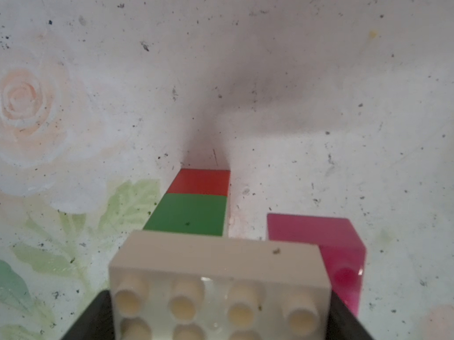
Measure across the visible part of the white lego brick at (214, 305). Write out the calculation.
Physical span ≈ 5.9 cm
Edge pixels: (112, 294), (326, 317)
Span in the image = √((326 − 112)² + (317 − 294)²) = 215 px
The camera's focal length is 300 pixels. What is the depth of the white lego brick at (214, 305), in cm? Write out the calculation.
Distance from the camera = focal length × physical span ÷ span in the image = 300 × 5.9 ÷ 215 = 8.2 cm
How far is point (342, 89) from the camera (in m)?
0.170
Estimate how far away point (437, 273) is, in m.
0.187
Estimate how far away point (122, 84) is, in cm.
18.0
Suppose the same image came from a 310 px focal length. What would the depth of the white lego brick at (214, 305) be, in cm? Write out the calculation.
Distance from the camera = focal length × physical span ÷ span in the image = 310 × 5.9 ÷ 215 = 8.5 cm
